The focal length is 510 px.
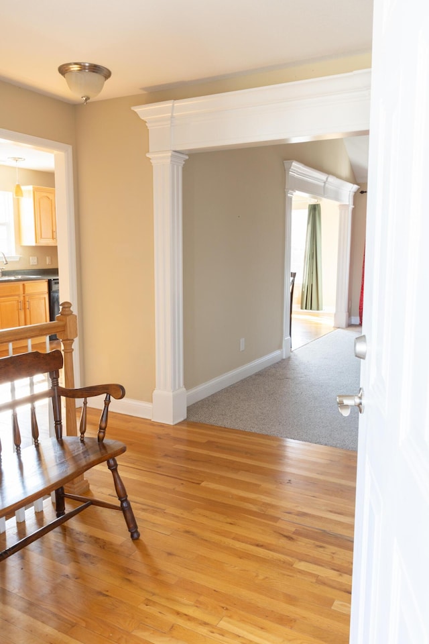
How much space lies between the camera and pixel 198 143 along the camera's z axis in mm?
3541

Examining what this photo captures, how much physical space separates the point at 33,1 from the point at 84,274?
2.17 meters

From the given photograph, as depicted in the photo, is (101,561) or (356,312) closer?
(101,561)

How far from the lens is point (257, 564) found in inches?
87.0

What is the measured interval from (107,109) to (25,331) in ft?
7.39

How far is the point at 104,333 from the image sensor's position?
420 centimetres

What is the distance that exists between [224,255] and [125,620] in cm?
339

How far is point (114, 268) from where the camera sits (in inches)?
160

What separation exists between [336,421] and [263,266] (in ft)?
6.94

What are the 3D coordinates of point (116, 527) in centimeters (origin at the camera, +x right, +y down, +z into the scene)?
(-48, 101, 250)

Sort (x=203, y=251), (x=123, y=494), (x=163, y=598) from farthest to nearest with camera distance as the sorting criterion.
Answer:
(x=203, y=251), (x=123, y=494), (x=163, y=598)

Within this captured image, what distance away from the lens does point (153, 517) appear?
2.59m

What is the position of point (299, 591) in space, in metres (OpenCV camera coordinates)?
(0.34, 1.08, 2.04)

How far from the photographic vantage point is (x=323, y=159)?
7.16 meters

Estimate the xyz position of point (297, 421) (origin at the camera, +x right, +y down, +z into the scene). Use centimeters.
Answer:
(65, 79, 402)

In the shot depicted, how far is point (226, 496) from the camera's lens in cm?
281

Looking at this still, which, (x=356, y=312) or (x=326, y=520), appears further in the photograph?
(x=356, y=312)

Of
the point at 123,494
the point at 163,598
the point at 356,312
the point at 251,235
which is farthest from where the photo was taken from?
the point at 356,312

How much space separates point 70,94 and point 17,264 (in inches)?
159

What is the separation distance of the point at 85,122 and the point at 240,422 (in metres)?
2.69

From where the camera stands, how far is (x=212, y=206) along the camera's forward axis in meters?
4.48

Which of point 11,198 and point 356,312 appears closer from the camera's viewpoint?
point 11,198

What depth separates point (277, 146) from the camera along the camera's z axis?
18.3 feet
